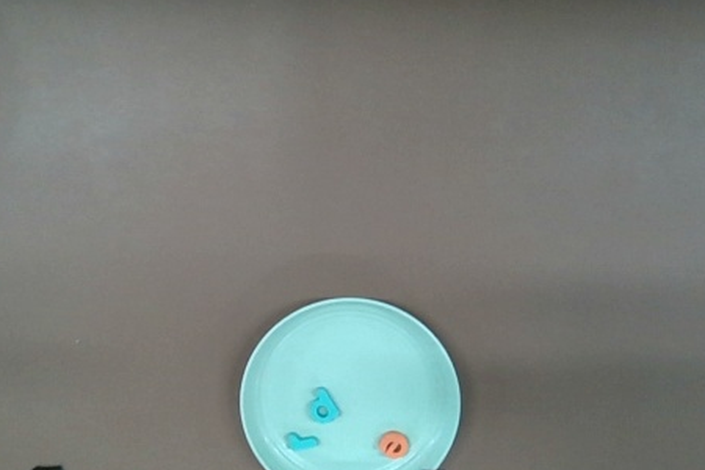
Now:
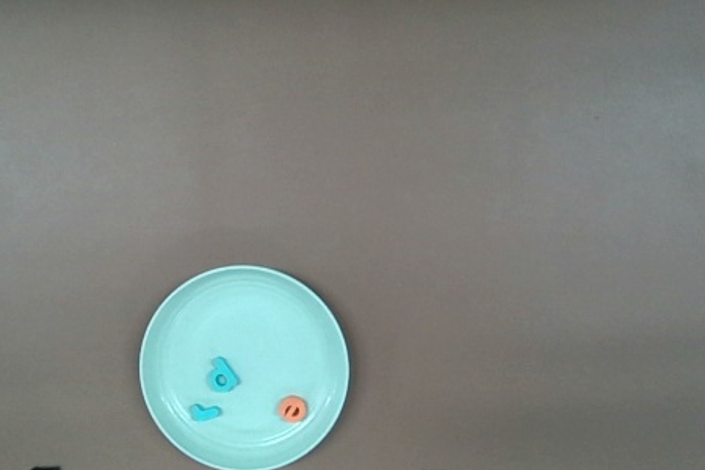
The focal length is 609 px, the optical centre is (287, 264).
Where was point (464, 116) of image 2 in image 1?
[607, 152]
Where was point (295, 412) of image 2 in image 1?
[397, 449]
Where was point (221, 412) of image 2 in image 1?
[319, 443]
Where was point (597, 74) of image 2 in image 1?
out of view
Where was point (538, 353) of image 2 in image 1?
[659, 406]
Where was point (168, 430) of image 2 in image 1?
[265, 459]
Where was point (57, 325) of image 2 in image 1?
[152, 341]
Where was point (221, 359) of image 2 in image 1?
[323, 389]
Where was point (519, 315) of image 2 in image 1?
[643, 366]
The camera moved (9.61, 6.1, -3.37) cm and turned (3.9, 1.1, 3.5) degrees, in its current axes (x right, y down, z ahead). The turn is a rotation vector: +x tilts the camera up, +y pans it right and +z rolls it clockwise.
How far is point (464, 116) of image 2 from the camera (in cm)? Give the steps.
In image 1: (607, 152)
Lens distortion: small
Corrected for the turn = (607, 152) rotated by (-3.9, -1.1, -3.5) degrees = (583, 177)
Parallax in x = 583 - 464 = 119 px
Pixels from centre = 583 - 287 = 296 px
Depth = (focal length * move right - pixels from centre * move ahead) / parallax = (609 * 9.61 - 296 * (-3.37)) / 119 = (5852.49 - (-997.52)) / 119 = 6850.01 / 119 = 57.6 cm
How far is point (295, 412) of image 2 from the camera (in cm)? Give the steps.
In image 1: (397, 449)
Lens distortion: small
Corrected for the turn = (397, 449) rotated by (-3.9, -1.1, -3.5) degrees = (400, 488)
Parallax in x = 400 - 295 = 105 px
Pixels from centre = 400 - 287 = 113 px
Depth = (focal length * move right - pixels from centre * move ahead) / parallax = (609 * 9.61 - 113 * (-3.37)) / 105 = (5852.49 - (-380.81)) / 105 = 6233.3 / 105 = 59.4 cm
